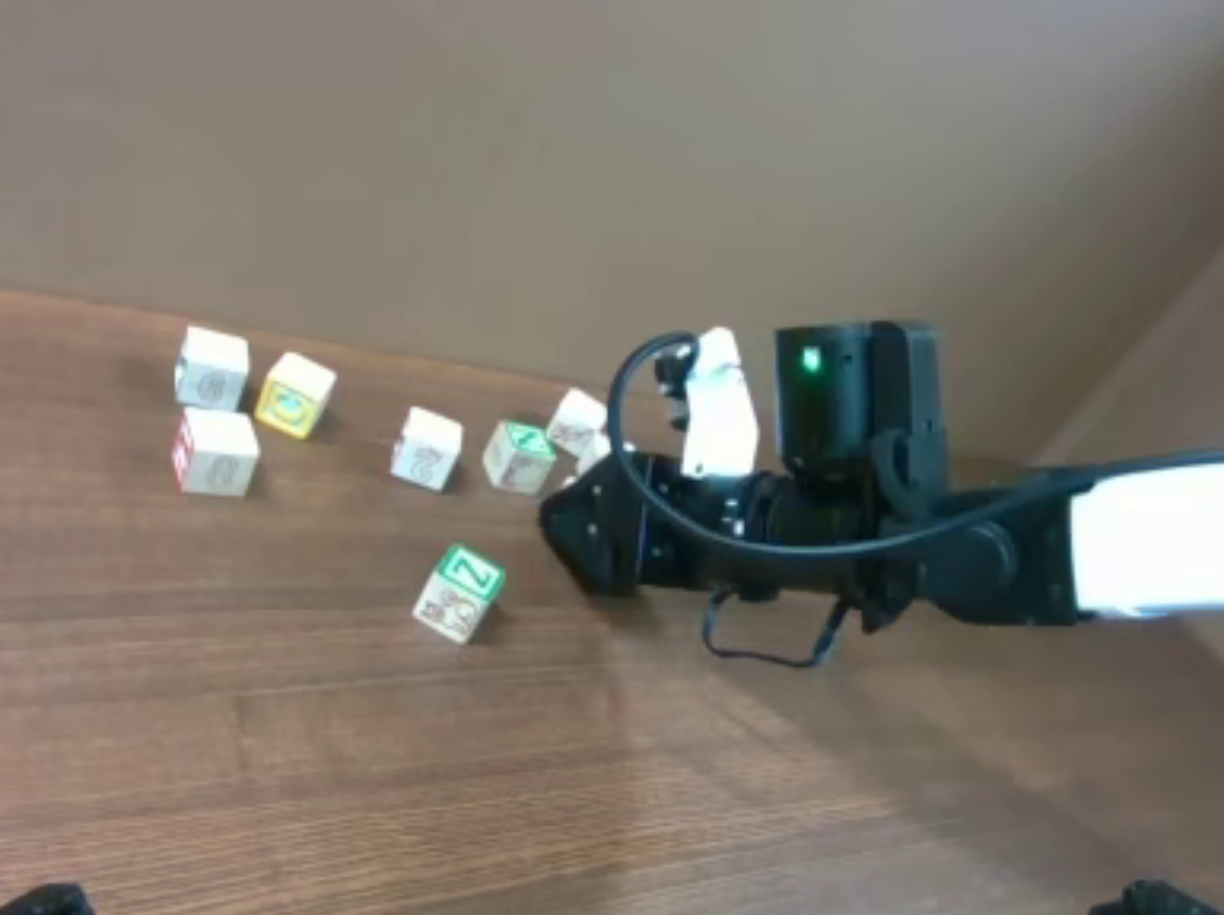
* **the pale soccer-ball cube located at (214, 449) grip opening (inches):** 1.4
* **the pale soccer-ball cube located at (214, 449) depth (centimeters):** 47.4
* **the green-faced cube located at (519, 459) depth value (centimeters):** 60.4
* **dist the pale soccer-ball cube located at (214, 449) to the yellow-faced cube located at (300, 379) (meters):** 0.086
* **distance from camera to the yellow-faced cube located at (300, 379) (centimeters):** 54.4
